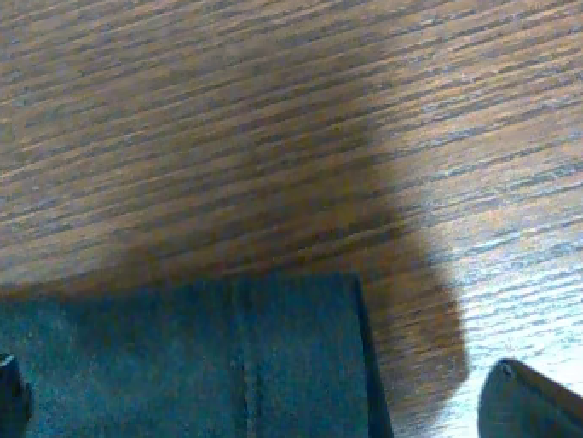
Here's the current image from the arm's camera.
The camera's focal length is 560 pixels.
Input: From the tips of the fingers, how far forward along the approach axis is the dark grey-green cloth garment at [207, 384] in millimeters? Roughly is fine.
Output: In the gripper's forward direction, the gap from the tips to the dark grey-green cloth garment measures 9 mm.
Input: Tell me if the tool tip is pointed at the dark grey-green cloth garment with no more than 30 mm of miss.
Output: Yes.
